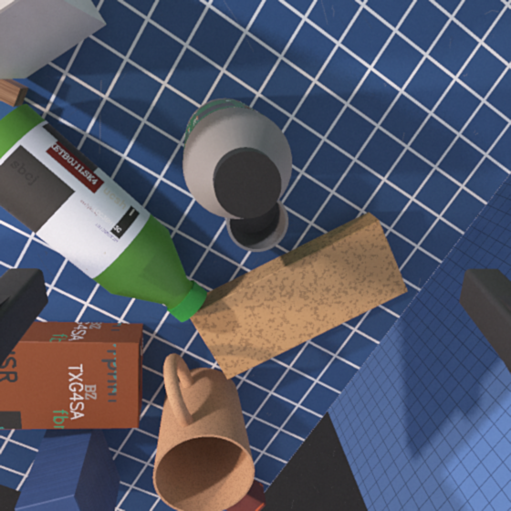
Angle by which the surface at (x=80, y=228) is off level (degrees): 3°
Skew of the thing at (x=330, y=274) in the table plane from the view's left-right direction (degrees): 26°
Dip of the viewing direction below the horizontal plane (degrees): 69°
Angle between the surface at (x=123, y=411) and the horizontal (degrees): 0°
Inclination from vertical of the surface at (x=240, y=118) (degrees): 27°
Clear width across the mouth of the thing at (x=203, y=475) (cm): 7.0 centimeters
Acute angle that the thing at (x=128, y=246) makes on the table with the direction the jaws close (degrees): 46°
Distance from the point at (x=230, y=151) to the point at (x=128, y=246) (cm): 13.4 centimeters
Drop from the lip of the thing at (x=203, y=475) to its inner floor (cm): 8.4 centimeters
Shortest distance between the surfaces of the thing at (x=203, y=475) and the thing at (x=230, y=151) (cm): 13.3 centimeters
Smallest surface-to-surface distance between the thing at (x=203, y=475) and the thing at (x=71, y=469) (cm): 5.6 centimeters
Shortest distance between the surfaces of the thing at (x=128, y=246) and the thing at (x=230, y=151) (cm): 4.4 centimeters
